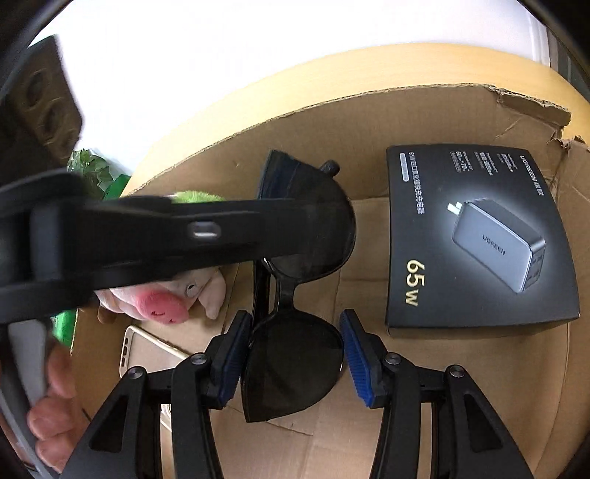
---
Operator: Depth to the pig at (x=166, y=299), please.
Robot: Depth: 5.3 inches.
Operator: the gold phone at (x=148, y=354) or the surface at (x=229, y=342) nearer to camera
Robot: Looks like the surface at (x=229, y=342).
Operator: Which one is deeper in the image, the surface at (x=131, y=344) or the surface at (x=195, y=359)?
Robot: The surface at (x=131, y=344) sits farther back.
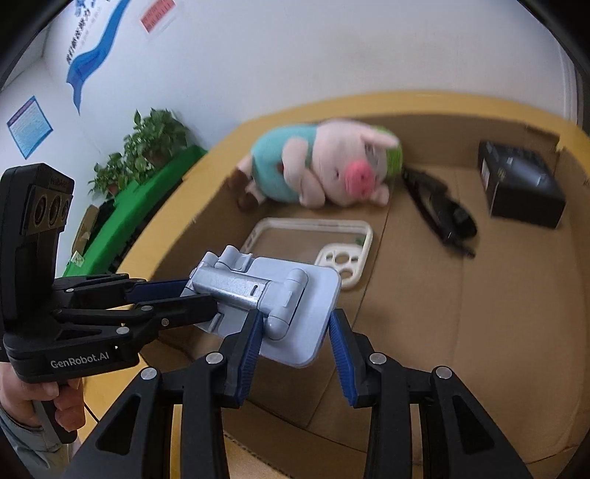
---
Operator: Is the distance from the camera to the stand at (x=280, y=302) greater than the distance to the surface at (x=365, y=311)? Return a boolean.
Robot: False
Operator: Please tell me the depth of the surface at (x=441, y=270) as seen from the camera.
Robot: Its depth is about 6.5 inches.
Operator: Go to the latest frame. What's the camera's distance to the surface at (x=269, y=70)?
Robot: About 23.4 inches.
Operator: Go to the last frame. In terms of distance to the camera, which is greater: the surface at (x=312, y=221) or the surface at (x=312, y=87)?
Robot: Probably the surface at (x=312, y=87).
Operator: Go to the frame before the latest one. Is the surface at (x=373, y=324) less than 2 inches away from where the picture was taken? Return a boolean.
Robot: False
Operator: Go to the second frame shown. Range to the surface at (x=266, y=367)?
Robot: Roughly 6.9 inches from the viewpoint.
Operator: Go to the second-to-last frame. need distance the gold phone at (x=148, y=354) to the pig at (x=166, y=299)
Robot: Roughly 5.1 inches in a straight line.
